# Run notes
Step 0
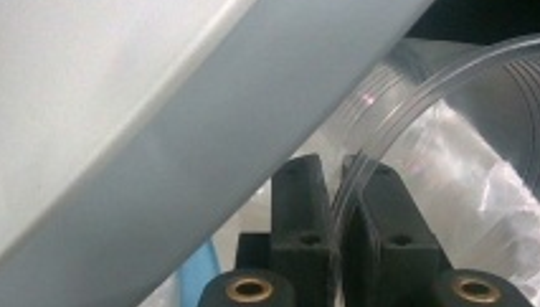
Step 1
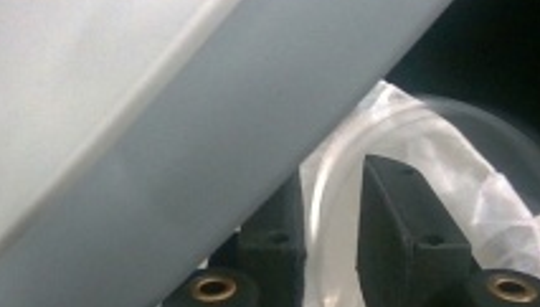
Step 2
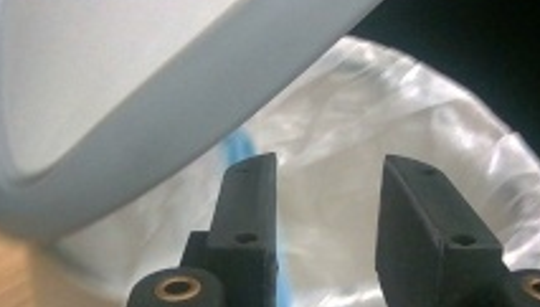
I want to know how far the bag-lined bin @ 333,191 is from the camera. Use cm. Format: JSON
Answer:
{"value_cm": 32.0}
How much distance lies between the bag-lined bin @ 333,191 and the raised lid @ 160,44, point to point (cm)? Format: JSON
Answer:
{"value_cm": 22.7}
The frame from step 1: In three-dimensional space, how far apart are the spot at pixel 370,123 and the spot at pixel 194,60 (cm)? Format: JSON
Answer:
{"value_cm": 20.4}
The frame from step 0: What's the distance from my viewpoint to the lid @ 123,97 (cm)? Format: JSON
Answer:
{"value_cm": 6.9}
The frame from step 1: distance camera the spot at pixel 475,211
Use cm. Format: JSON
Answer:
{"value_cm": 20.4}
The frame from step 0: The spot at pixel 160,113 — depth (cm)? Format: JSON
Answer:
{"value_cm": 6.4}
